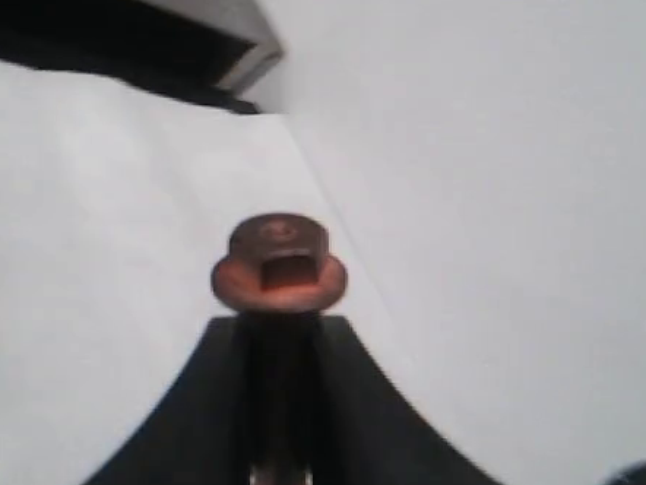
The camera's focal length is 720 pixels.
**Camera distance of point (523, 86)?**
around 712 millimetres

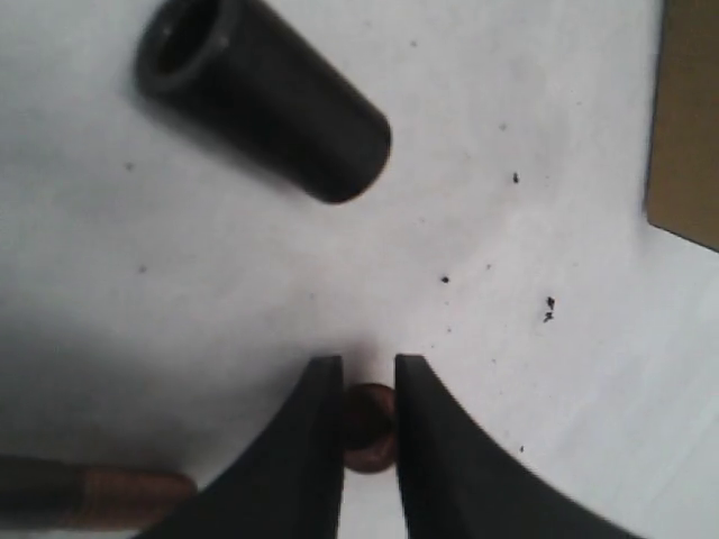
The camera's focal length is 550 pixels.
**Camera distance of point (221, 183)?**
around 87 millimetres

